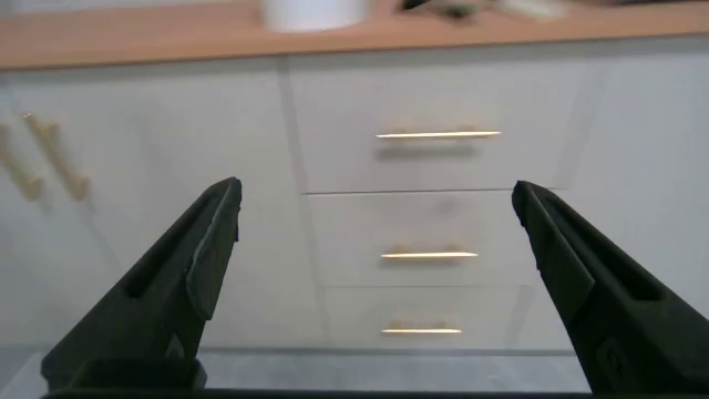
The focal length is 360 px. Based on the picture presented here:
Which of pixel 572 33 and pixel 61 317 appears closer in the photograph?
pixel 572 33

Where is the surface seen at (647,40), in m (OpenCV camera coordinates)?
(0.382, -0.203, 0.456)

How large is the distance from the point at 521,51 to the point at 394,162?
229 mm

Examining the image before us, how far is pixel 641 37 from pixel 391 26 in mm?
320

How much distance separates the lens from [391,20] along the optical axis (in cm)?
50.7

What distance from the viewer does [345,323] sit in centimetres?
82.9

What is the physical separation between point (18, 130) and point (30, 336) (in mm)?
622

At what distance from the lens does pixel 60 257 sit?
2.340 feet

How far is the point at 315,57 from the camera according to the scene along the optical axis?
0.469m

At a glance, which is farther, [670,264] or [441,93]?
[670,264]

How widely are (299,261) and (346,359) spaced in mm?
359

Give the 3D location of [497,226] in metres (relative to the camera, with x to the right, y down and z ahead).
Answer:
(0.265, 0.051, 0.649)

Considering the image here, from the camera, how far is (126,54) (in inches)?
18.23

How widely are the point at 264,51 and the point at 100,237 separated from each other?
1.637 feet

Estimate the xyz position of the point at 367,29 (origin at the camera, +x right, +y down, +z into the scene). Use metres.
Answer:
(0.021, -0.224, 0.474)

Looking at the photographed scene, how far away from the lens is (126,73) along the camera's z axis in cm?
48.6

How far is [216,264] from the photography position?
0.355 ft

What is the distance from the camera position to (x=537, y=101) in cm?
50.6

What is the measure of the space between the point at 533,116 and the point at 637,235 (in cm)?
35.0

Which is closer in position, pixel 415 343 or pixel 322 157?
pixel 322 157

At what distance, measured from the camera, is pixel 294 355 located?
2.995 feet
